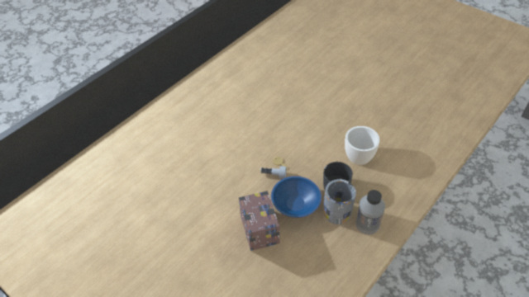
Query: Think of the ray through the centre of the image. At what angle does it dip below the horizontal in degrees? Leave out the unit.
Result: 49
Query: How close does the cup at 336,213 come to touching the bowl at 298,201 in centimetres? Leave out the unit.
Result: 0.8
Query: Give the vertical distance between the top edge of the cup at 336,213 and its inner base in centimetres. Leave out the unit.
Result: 8.0
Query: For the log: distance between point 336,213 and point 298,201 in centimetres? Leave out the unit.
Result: 11.1
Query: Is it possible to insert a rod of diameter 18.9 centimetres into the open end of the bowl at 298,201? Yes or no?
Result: No.
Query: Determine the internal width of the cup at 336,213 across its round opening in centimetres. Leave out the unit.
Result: 5.7
